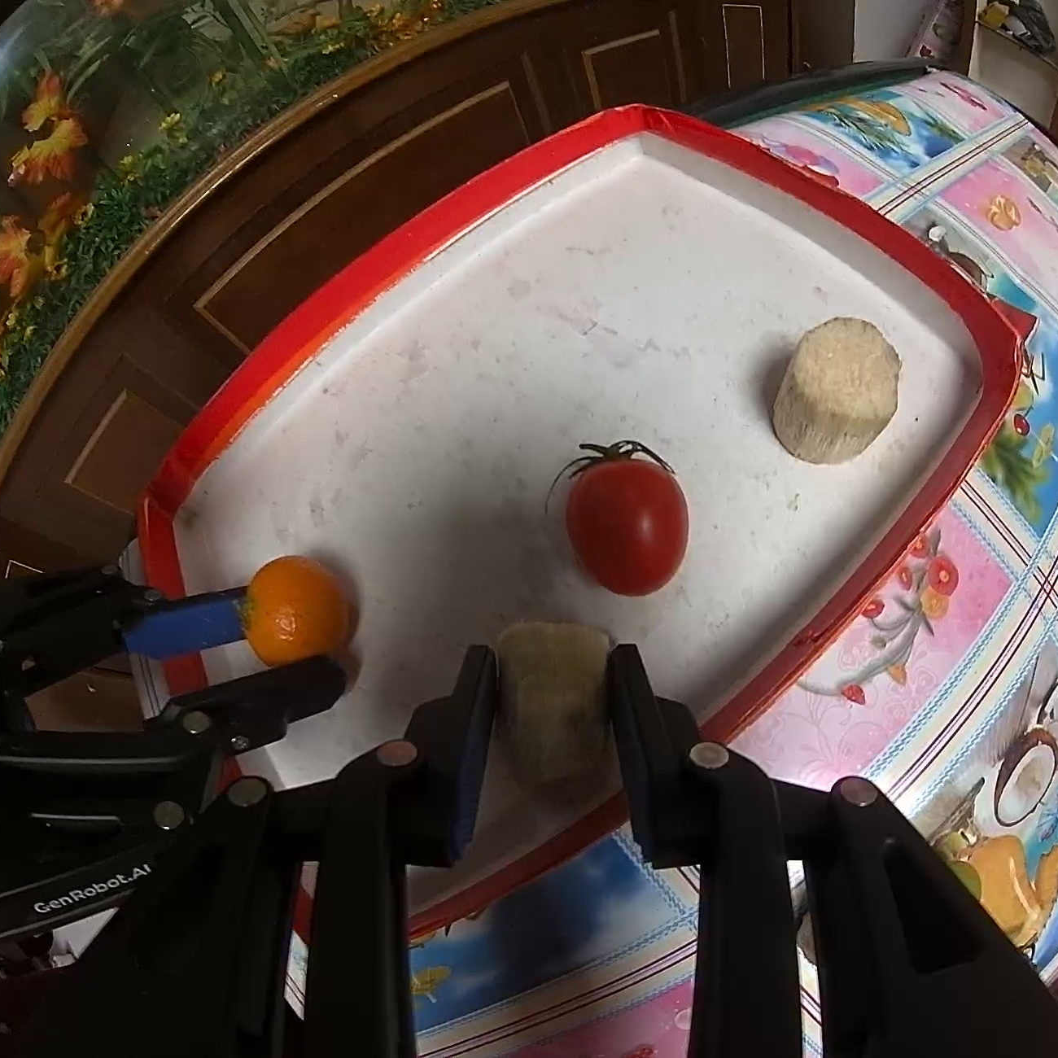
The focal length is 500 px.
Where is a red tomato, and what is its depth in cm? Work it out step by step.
Pixel: (626, 522)
Edges: (613, 443), (640, 596)
Span in the image = sqrt((640 - 613)^2 + (596 - 443)^2) = 155 px
True span ≈ 3.8 cm
Depth = focal length * true span / span in the image = 500 * 3.8 / 155 = 12.3 cm
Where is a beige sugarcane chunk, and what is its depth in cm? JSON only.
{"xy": [554, 707], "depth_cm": 10.3}
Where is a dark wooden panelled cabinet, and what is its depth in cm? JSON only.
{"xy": [391, 163], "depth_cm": 62.8}
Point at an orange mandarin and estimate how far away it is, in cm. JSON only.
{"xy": [298, 610], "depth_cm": 12.4}
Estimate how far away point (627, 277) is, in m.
0.167
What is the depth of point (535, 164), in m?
0.174
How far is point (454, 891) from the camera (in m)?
0.116
